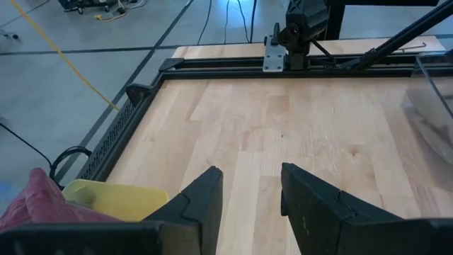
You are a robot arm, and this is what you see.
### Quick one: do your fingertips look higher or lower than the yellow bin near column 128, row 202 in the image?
Higher.

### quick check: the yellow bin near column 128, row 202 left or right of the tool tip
Left.

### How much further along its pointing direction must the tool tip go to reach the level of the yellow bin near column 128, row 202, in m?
0.210 meters.

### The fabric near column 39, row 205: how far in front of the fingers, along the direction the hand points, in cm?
11.2 centimeters.

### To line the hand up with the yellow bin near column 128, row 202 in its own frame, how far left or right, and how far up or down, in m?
0.173 meters left, 0.181 meters down.

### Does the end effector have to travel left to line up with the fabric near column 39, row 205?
Yes.

